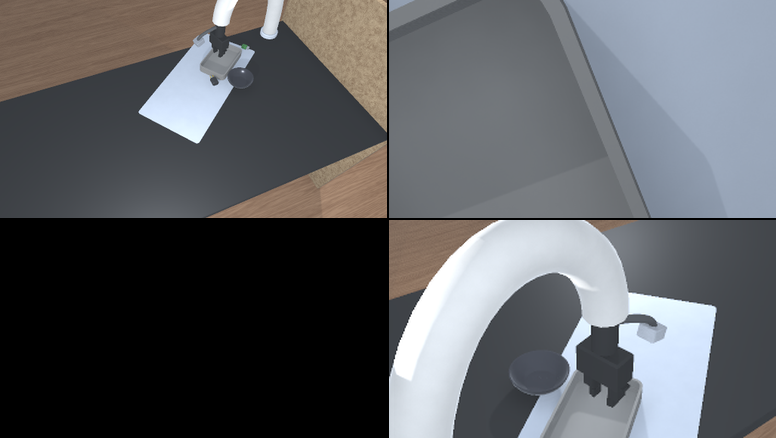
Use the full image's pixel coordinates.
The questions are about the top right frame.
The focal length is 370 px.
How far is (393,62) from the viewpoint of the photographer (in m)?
0.150

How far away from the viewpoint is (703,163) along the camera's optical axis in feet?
0.554

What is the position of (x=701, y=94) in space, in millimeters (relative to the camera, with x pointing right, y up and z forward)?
(51, 6, 160)

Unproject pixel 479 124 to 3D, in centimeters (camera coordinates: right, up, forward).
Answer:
(-4.5, -0.7, 15.8)

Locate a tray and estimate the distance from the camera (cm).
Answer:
(449, 157), 16.3 cm

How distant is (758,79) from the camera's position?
0.158 meters

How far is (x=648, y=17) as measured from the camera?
150mm

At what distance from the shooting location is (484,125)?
0.159m

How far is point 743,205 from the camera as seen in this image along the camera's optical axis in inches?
6.90

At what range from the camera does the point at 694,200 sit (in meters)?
0.174

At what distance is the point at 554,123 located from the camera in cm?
15.9
